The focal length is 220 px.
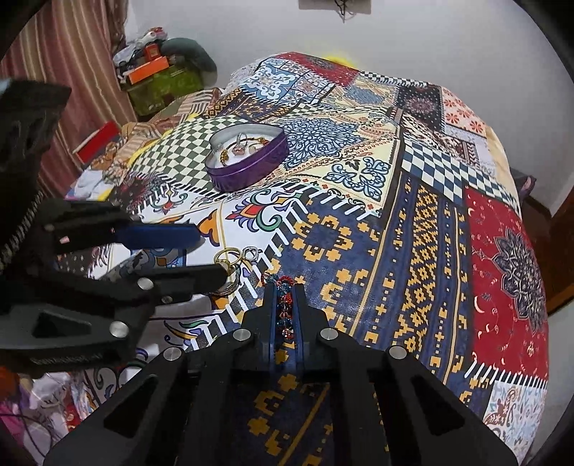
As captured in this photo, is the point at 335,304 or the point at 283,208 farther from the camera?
the point at 283,208

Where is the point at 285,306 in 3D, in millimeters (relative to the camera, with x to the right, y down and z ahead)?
(3, 36, 111)

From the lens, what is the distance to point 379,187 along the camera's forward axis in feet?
0.57

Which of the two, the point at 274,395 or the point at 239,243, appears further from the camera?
the point at 239,243

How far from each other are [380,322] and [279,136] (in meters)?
0.21

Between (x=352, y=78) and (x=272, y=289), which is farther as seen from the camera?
(x=352, y=78)

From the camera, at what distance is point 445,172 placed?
190 millimetres

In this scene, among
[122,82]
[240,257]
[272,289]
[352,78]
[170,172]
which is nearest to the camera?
[272,289]

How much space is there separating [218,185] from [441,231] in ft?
0.76

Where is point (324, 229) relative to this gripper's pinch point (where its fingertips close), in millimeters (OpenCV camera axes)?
(30, -42, 25)

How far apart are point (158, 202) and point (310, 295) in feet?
0.73

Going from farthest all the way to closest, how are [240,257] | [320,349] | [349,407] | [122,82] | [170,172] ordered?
[122,82] > [170,172] > [240,257] > [320,349] > [349,407]

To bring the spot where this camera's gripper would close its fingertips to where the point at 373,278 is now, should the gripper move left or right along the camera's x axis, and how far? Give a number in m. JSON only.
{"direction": "right", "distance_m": 0.055}

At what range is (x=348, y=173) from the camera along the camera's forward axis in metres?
0.18

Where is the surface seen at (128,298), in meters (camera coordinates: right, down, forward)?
(-0.064, 0.026, 0.075)

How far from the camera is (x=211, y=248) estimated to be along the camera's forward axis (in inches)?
5.94

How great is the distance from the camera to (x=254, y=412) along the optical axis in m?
0.07

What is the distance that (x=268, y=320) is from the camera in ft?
0.29

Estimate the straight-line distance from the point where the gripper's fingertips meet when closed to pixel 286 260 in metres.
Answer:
0.02

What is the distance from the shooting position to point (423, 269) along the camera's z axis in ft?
0.42

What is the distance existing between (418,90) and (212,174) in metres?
0.67

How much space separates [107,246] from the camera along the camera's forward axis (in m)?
0.20

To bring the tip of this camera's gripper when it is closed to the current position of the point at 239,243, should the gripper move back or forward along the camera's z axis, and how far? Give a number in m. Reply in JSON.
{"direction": "forward", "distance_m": 0.023}

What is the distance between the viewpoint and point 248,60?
3.828 ft

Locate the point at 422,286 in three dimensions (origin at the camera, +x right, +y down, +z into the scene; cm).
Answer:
(9.3, 3.2, 12.0)

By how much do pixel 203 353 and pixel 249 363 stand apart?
0.056 feet

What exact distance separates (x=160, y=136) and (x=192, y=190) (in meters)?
0.77
